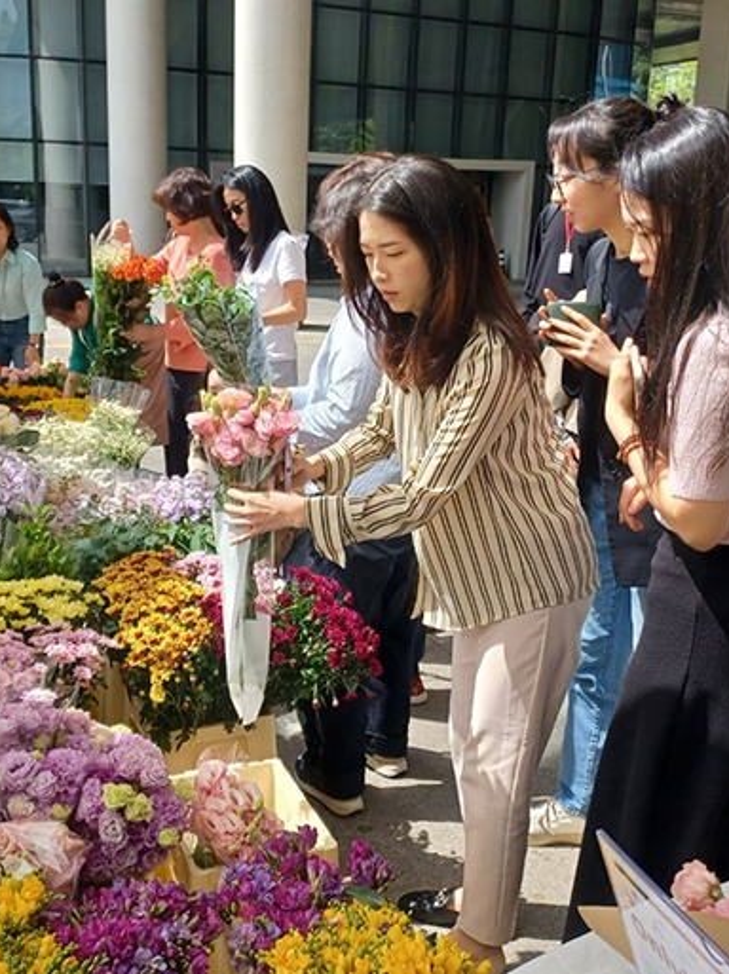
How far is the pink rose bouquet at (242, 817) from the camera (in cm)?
178.0
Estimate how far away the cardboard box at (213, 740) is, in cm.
249.6
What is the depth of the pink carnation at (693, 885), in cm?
98.8
